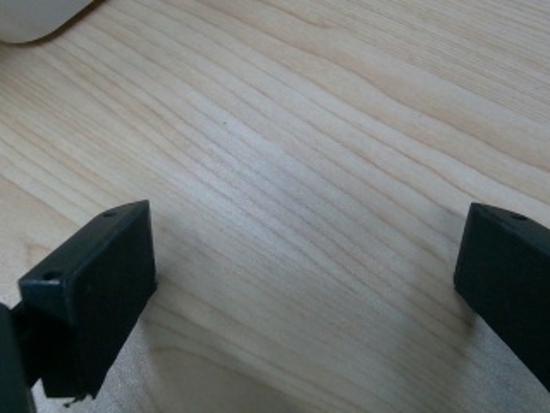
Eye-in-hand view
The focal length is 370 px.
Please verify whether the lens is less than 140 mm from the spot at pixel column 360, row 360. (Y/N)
Y
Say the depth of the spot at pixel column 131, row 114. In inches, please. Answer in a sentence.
The spot at pixel column 131, row 114 appears at a camera distance of 5.0 in.
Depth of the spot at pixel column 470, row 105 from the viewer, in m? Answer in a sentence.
From where the picture was taken, the spot at pixel column 470, row 105 is about 0.130 m away.
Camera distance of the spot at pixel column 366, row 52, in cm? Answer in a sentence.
The spot at pixel column 366, row 52 is at a depth of 14.1 cm.
